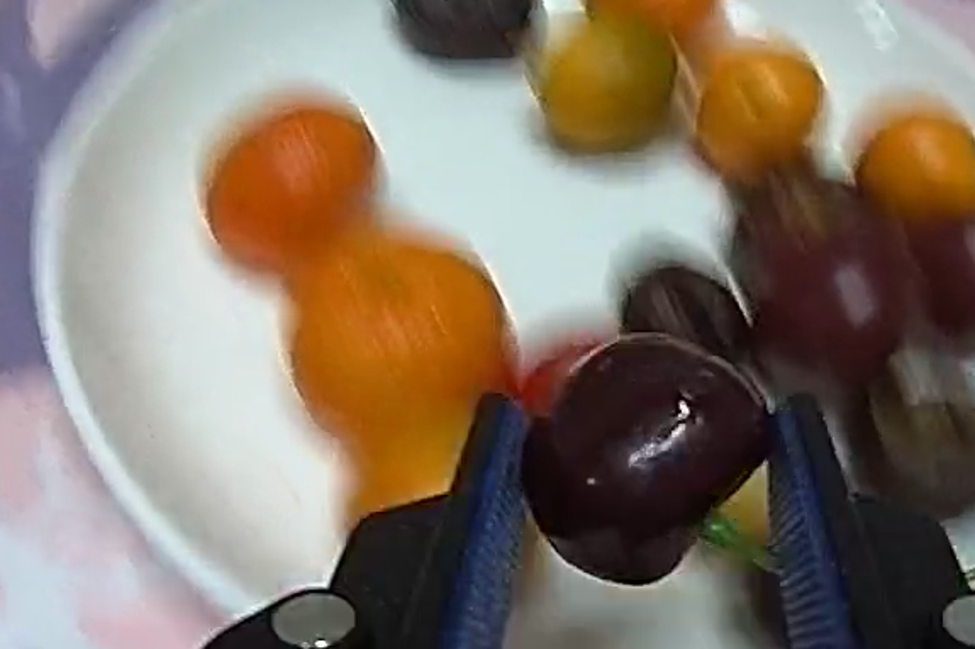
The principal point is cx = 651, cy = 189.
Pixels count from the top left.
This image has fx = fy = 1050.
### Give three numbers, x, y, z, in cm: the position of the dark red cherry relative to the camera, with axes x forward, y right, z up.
(10.8, 0.0, -3.2)

